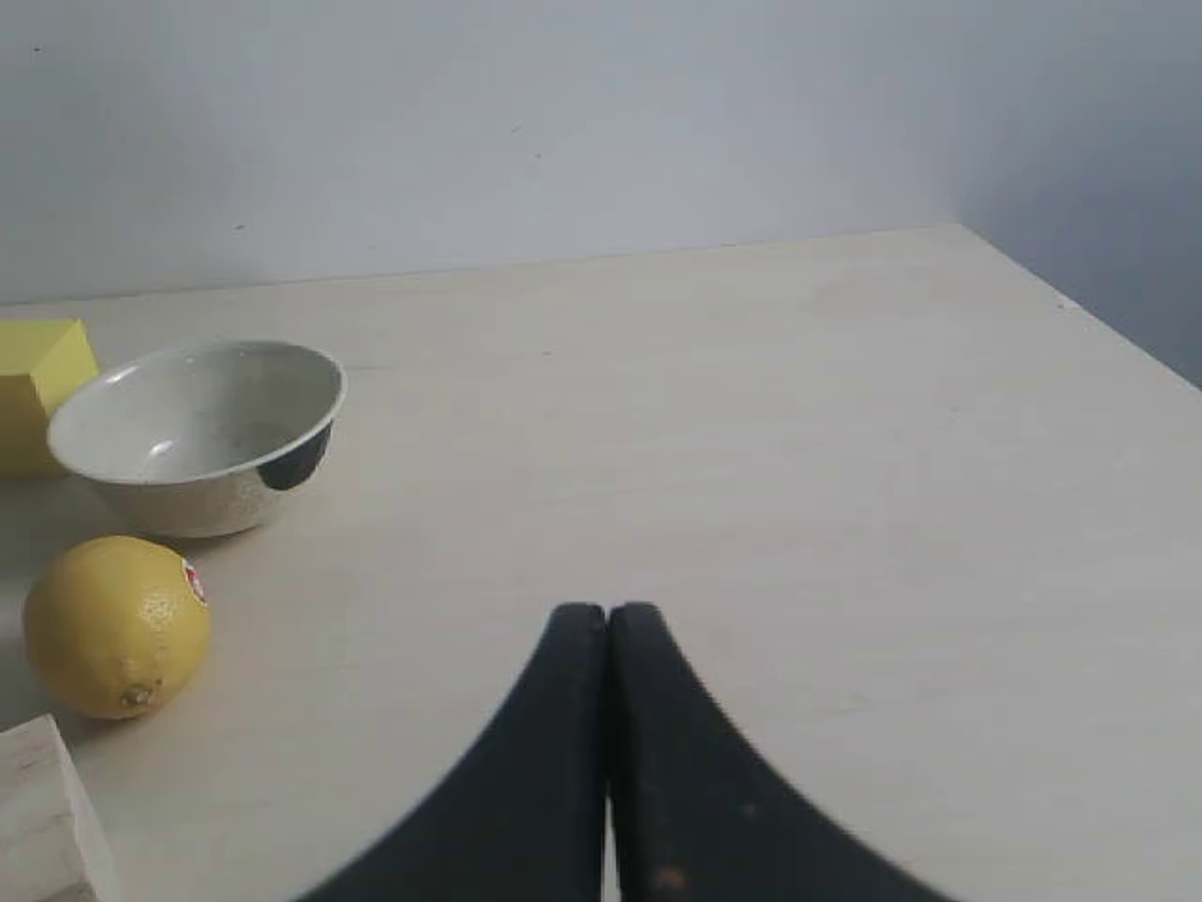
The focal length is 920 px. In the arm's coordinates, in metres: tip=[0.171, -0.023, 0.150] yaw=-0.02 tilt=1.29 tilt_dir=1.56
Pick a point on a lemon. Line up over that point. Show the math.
Lemon: pixel (113, 626)
Spot straight below the gripper: below the image
Gap right in the image ≈ -0.163 m
Gap up in the image ≈ 0.133 m
Image right, in the arm's axes = (cos(yaw), sin(yaw)) = (cos(-0.02), sin(-0.02)) = (1.000, -0.020)
Image up, in the arm's axes = (-sin(yaw), cos(yaw)) = (0.020, 1.000)
Move = gap right * image right + gap up * image up = -0.163 * (1.000, -0.020) + 0.133 * (0.020, 1.000) = (-0.160, 0.136) m
Goal = tip + move = (0.171, -0.023) + (-0.160, 0.136) = (0.011, 0.113) m
Length of the move = sqrt((-0.160)^2 + 0.136^2) = 0.210 m
Lined up before the move (within 0.02 m)? 0.210 >= 0.02, so no
